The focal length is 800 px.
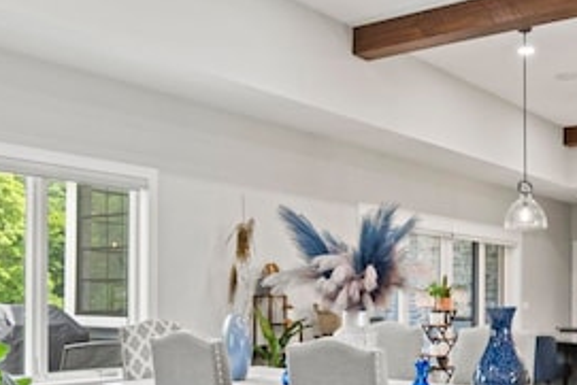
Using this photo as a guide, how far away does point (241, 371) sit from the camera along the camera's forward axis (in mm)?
3812

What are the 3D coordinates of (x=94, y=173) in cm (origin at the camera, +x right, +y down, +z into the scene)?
(-121, -10, 549)

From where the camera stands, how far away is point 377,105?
6437 millimetres

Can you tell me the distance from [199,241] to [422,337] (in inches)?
88.1

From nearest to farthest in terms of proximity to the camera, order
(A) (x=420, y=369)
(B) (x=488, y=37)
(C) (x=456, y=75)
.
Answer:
1. (A) (x=420, y=369)
2. (B) (x=488, y=37)
3. (C) (x=456, y=75)

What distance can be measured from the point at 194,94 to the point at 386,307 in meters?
2.89

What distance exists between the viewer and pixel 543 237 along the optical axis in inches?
397

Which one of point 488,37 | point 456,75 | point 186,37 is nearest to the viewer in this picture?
point 186,37

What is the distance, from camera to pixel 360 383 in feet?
8.26

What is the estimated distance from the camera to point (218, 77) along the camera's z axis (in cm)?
532

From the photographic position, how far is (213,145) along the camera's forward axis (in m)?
6.19

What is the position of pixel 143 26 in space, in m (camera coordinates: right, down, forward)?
(-0.78, -0.91, 4.87)

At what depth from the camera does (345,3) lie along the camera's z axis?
224 inches

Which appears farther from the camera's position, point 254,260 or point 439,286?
point 439,286

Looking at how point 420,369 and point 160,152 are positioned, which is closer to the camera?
point 420,369

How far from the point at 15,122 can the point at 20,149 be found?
6.5 inches

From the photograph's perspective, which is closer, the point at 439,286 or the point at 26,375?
the point at 26,375

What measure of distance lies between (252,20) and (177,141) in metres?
1.05

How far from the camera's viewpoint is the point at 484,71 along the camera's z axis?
7116 millimetres

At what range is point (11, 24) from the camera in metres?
4.59

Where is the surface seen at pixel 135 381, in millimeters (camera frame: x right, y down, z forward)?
(-720, 909, 3921)

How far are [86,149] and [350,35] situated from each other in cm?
208

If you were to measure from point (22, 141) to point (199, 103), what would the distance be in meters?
1.32
